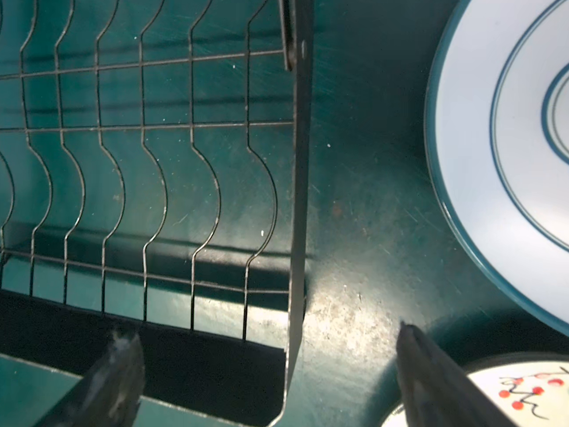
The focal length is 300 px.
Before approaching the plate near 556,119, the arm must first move 145 millimeters to the right and 45 millimeters up.
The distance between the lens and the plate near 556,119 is 145 millimeters.
